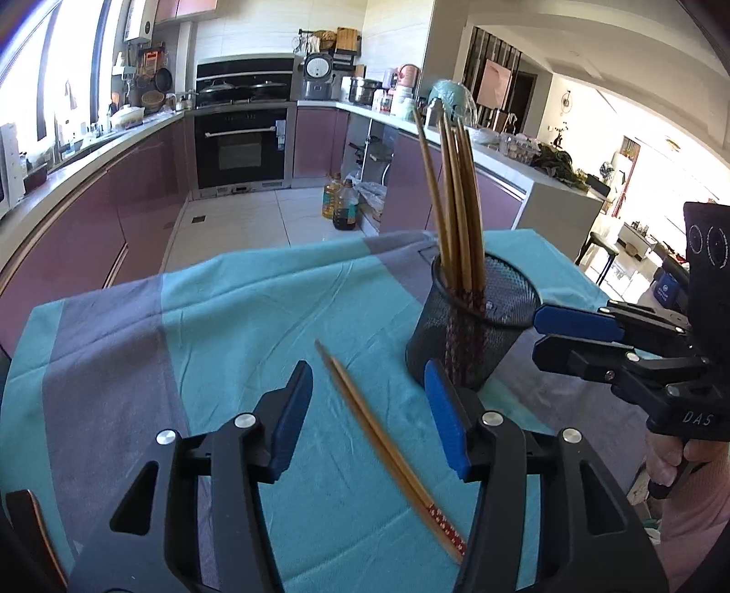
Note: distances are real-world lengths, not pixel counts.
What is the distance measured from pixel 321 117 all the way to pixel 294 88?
1.518 ft

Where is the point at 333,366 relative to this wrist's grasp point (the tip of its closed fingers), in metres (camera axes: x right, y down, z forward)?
(-0.026, 0.021, 0.080)

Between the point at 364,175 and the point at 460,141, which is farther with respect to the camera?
the point at 364,175

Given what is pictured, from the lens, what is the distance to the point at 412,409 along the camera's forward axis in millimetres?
192

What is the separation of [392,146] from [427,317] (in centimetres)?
142.9

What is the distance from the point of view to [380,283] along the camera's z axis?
29.3 centimetres

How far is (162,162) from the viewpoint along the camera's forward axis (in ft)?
3.90

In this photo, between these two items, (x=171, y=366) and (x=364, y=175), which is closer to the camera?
(x=171, y=366)

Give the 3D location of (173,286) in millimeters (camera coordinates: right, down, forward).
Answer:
(-198, -8, 238)

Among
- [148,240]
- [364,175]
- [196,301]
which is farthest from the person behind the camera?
[364,175]

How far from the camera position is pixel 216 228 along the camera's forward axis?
1611 millimetres

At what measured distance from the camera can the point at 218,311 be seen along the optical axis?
22.4 centimetres

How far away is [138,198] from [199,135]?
1.05m

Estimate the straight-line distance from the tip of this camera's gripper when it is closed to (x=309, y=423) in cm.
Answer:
7.7

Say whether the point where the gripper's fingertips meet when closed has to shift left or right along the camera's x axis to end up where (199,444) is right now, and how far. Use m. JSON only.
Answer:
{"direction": "left", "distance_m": 0.052}

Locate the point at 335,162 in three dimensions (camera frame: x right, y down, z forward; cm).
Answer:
(-26.0, -108.0, 211.7)

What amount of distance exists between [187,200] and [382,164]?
1.55 meters

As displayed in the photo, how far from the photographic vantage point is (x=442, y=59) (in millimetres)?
1238

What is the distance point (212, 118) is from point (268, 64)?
0.70 meters

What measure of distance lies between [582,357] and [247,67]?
262.8cm

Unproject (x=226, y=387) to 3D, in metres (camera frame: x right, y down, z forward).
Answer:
(-0.101, 0.068, 0.178)

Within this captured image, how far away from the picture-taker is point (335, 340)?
23.0 centimetres

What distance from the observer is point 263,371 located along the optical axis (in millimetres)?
196

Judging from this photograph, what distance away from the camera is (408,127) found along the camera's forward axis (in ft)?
3.50

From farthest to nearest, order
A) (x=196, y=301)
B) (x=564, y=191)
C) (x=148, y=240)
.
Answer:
(x=148, y=240) → (x=564, y=191) → (x=196, y=301)

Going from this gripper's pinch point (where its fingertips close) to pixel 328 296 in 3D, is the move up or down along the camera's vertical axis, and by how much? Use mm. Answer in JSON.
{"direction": "up", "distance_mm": 33}

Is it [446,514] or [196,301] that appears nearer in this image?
[446,514]
